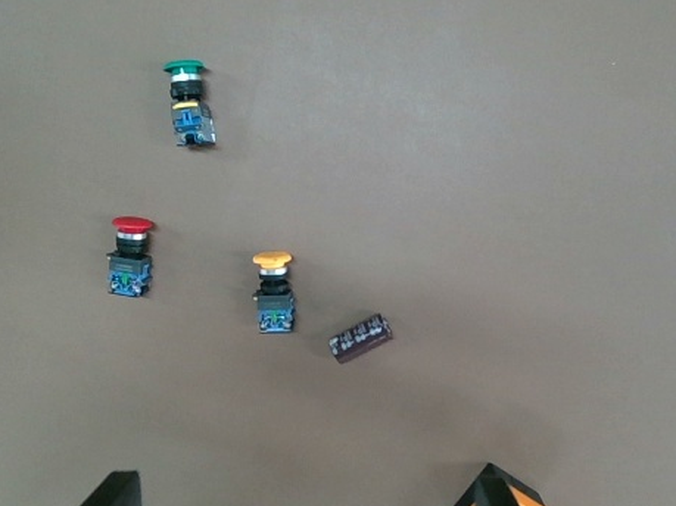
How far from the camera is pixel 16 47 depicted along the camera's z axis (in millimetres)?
583

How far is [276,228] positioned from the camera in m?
0.591

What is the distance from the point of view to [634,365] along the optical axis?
0.587 meters

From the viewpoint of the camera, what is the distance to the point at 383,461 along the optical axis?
0.617 meters

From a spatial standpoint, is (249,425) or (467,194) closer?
(467,194)

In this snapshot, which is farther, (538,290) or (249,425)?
(249,425)

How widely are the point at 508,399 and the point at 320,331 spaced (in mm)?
215

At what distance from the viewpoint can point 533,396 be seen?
1.961 feet

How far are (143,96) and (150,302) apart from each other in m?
0.211

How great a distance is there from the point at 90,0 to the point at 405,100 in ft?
1.062

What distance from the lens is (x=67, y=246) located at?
607 mm

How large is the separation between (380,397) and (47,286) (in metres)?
0.377

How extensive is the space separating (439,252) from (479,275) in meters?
0.048

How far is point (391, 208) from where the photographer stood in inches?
22.87

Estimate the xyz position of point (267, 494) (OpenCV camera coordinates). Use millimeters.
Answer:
(-80, 274, 631)

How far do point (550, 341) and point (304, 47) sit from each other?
0.390m

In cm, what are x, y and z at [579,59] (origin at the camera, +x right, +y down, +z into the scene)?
(23.3, -18.6, 55.2)

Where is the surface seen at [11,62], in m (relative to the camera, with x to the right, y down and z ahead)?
(-0.328, -0.191, 0.585)

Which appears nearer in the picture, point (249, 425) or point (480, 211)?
point (480, 211)

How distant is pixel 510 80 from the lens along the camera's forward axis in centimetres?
55.8

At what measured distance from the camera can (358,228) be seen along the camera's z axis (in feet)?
1.922
